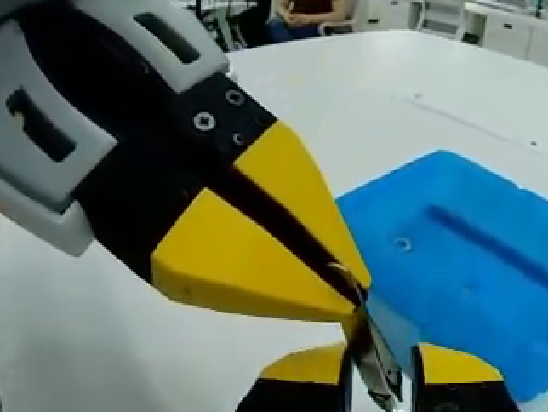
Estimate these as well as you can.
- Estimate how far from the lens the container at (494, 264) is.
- about 0.229 m
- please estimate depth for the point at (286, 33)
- about 2.026 m
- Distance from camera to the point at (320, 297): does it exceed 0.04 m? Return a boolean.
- true
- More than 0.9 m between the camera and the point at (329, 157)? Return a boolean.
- false
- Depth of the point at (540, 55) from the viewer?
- about 1.885 m
